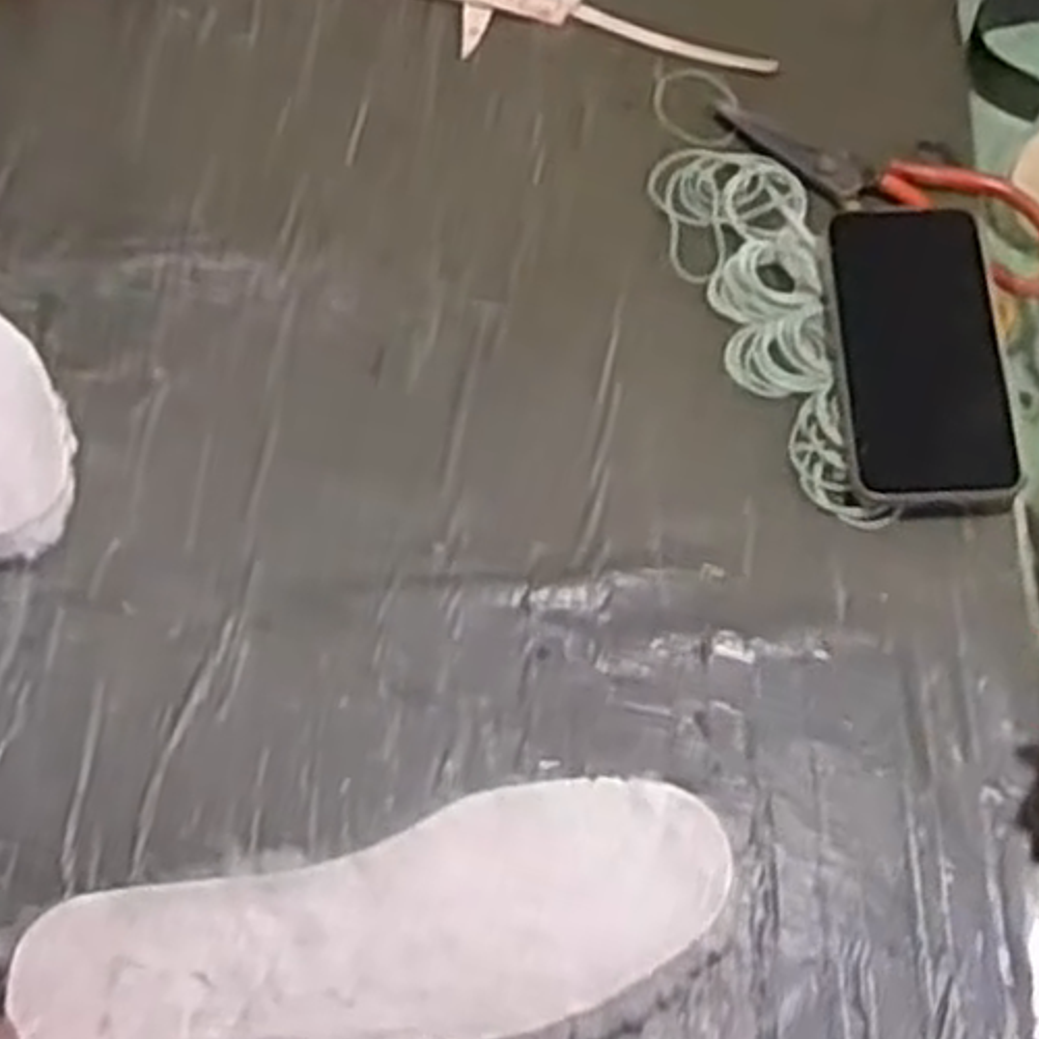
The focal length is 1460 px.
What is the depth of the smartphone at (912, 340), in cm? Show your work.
Edge pixels: (898, 208), (938, 508)
Actual span parallel to the image plane ~ 14.0 cm
Span in the image = sqrt((938 - 898)**2 + (508 - 208)**2) = 303 px
Depth = focal length * actual span / span in the image = 1460 * 14.0 / 303 = 67.5 cm
